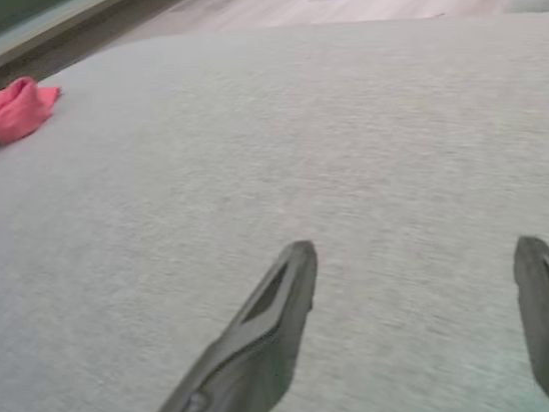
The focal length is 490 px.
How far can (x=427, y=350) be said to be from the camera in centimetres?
13.1

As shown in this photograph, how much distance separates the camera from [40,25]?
1951mm

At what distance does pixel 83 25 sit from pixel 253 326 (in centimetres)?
251.4

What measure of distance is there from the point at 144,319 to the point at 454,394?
4.61 inches

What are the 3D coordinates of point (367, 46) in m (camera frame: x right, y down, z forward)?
(0.060, -0.104, 0.321)

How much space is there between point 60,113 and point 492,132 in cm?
33.5

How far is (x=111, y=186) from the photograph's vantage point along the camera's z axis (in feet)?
0.924

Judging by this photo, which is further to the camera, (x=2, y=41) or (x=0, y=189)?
(x=2, y=41)

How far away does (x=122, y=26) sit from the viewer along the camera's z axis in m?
2.266

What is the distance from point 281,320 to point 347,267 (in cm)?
8.3

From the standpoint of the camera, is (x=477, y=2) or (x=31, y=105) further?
(x=477, y=2)

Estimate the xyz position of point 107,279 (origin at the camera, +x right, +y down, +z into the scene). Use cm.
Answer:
(-6.5, 3.0, 22.1)

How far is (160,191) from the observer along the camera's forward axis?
10.13 inches

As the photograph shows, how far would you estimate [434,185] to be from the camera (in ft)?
0.588

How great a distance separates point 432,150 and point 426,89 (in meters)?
0.056

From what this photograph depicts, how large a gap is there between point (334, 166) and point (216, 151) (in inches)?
2.95

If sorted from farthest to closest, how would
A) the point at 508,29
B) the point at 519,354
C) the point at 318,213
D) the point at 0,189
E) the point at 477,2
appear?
the point at 477,2
the point at 0,189
the point at 508,29
the point at 318,213
the point at 519,354

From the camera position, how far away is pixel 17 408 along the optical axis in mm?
191

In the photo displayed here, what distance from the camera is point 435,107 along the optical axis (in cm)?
22.1

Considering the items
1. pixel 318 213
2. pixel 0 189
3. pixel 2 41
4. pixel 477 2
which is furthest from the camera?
pixel 2 41

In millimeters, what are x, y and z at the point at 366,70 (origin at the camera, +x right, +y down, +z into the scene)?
(52, -79, 285)

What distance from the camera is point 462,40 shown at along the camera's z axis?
0.279m

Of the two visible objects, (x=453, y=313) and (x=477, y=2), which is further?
(x=477, y=2)
